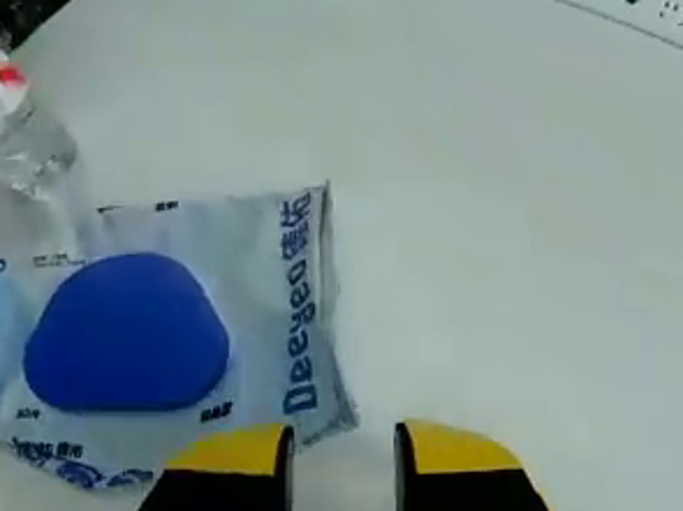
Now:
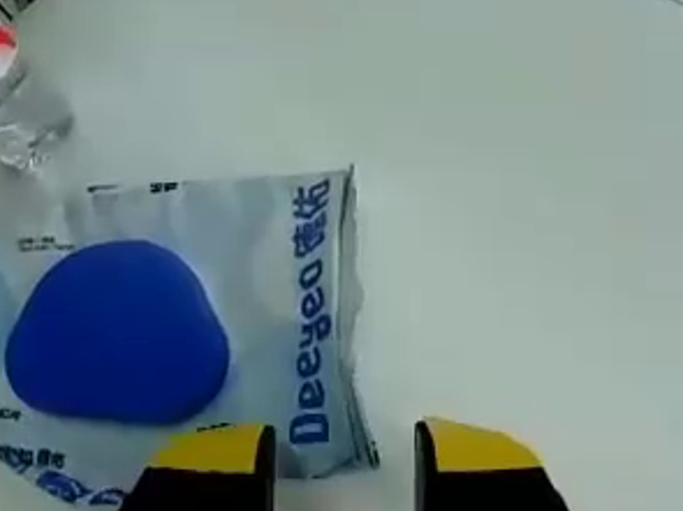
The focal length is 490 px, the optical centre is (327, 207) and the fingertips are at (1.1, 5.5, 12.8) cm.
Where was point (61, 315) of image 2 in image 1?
[75, 322]
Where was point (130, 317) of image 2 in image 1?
[141, 319]
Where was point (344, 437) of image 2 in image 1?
[330, 402]
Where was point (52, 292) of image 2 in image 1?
[66, 302]
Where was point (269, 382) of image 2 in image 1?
[265, 364]
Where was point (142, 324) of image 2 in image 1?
[151, 324]
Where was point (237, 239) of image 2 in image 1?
[231, 247]
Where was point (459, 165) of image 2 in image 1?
[420, 176]
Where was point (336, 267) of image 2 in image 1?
[318, 264]
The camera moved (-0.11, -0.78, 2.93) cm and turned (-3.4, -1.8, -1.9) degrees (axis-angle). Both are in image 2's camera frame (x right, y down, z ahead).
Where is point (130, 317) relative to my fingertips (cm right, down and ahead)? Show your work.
Same point in image 1: (141, 319)
Lens distortion: large, but it mostly cancels out here
Without the rotation = (141, 319) rotated by (3.4, 1.8, 1.9) degrees = (157, 282)
Parallax in y = 282 - 317 = -35 px
Pixels from centre = 282 - 207 = 75 px
Depth = (focal length * move down - pixels from centre * move ahead) / parallax = (490 * (-0.78) - 75 * 2.93) / (-35) = (-382.2 - 219.75) / (-35) = -601.95 / (-35) = 17.2 cm
Right of the camera ≈ -7.5 cm
Down from the camera ≈ 4.2 cm
Offset = (right, down, depth) - fingertips = (-7.5, 4.2, 17.2) - (1.1, 5.5, 12.8) = (-8.6, -1.3, 4.4) cm
Between the fingers? no
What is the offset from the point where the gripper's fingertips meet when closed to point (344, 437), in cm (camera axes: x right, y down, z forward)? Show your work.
Same point in image 1: (330, 402)
Lens distortion: large, but it mostly cancels out here
Without the rotation = (330, 402) rotated by (3.4, 1.8, 1.9) degrees = (339, 369)
Parallax in y = 369 - 437 = -68 px
Pixels from centre = 369 - 207 = 162 px
Depth = (focal length * move down - pixels from centre * move ahead) / parallax = (490 * (-0.78) - 162 * 2.93) / (-68) = (-382.2 - 474.66) / (-68) = -856.86 / (-68) = 12.6 cm
Right of the camera ≈ 0.5 cm
Down from the camera ≈ 6.4 cm
Offset = (right, down, depth) - fingertips = (0.5, 6.4, 12.6) - (1.1, 5.5, 12.8) = (-0.6, 0.9, -0.2) cm
Between the fingers? yes
